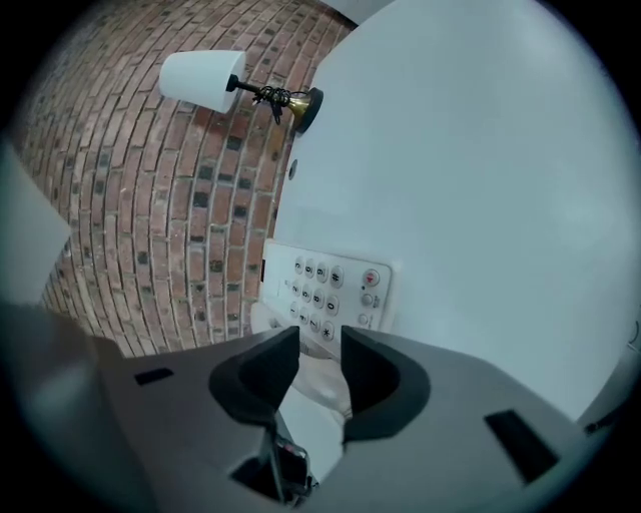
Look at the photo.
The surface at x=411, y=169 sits 11.9 centimetres from the camera.
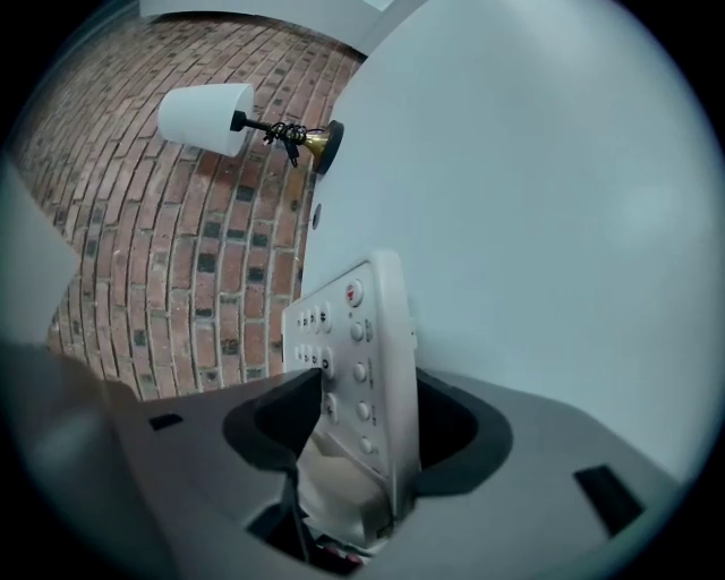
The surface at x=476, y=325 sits 8.9 centimetres from the camera.
